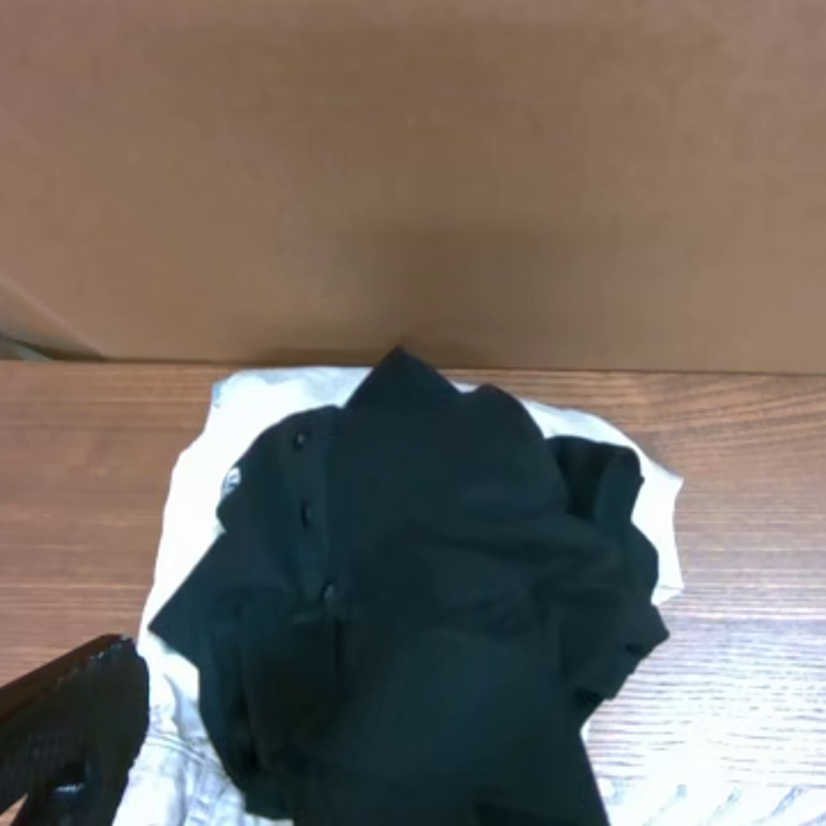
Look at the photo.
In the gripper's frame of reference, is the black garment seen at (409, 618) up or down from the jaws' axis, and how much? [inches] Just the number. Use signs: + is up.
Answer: -5.6
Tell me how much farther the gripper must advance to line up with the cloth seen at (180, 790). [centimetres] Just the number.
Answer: 15.1
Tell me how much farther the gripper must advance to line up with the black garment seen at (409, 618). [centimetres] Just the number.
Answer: 17.3
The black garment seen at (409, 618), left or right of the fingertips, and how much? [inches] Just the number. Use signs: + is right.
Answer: -1.6
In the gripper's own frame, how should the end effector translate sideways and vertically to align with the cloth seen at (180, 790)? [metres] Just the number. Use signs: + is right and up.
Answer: -0.145, -0.223
